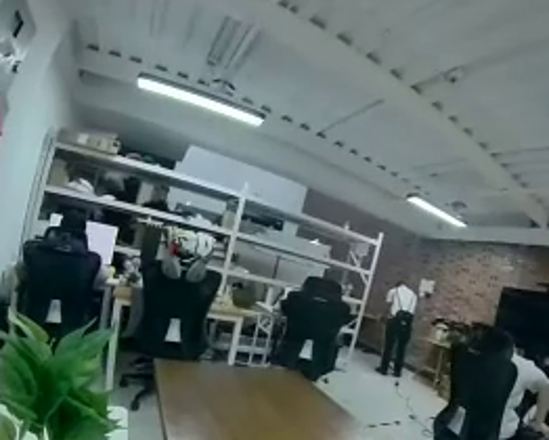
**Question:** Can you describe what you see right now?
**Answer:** I see an office or workshop with black high-backed chairs, desks, tall metal shelves, a wooden table, a leafy plant, and a person standing near a brick wall.

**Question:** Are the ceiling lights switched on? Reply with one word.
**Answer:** Yes

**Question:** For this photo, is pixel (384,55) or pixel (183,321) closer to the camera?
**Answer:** pixel (183,321)

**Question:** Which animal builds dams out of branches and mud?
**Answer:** The beaver

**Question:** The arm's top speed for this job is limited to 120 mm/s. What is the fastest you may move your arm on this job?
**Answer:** I may move my arm at up to 120 mm/s.

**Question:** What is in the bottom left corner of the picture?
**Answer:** It is a plant with green leaves.

